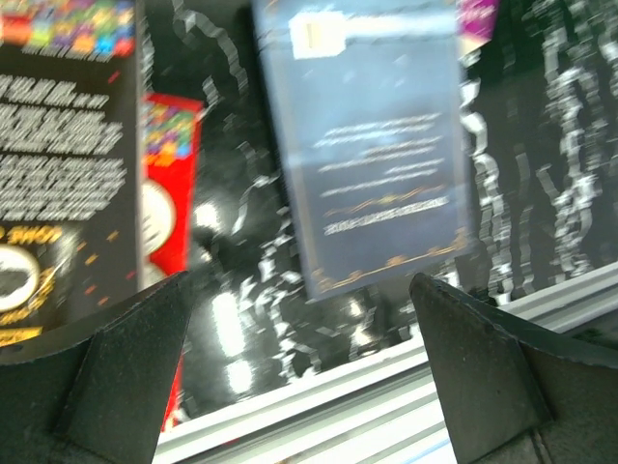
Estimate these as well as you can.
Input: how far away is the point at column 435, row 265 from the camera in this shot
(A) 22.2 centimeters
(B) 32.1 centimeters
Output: B
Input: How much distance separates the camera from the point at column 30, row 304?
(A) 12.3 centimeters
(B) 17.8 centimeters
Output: B
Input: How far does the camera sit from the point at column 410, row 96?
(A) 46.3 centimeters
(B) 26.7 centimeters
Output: B
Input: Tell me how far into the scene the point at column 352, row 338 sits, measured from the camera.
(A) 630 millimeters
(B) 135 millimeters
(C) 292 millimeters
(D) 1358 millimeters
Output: C
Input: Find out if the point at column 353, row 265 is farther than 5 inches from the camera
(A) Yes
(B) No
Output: A
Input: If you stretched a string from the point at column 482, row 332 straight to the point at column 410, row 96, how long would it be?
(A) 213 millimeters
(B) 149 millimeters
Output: A
